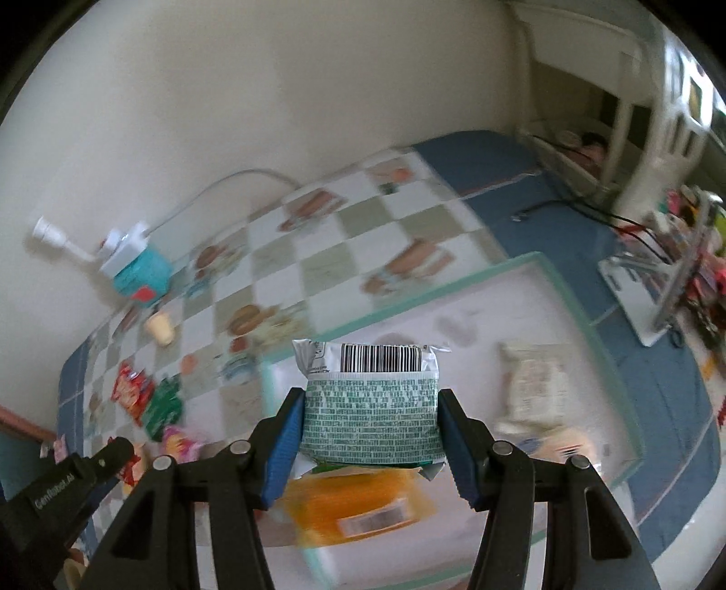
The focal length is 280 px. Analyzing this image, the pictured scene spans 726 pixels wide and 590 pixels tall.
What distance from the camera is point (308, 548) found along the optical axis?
6.55 inches

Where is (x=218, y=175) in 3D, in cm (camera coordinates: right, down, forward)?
(-22.9, -22.1, 34.2)

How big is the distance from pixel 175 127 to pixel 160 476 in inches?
16.66

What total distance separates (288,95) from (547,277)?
0.400 meters

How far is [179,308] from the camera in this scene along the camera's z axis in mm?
361

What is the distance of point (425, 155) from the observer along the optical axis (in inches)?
15.17

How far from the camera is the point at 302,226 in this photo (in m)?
0.367

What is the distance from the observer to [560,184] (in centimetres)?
30.4

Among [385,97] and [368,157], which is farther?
[368,157]

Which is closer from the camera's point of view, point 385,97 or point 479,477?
point 479,477

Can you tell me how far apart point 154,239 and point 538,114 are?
29.29 inches

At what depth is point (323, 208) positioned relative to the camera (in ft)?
1.224

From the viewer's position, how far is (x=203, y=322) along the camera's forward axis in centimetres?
33.3

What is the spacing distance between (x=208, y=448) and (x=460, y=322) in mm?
299

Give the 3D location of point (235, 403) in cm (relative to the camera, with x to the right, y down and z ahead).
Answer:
(-14.3, 9.0, 26.9)

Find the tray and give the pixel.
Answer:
(586, 313)

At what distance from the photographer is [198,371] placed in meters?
0.299

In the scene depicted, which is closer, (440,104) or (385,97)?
(385,97)
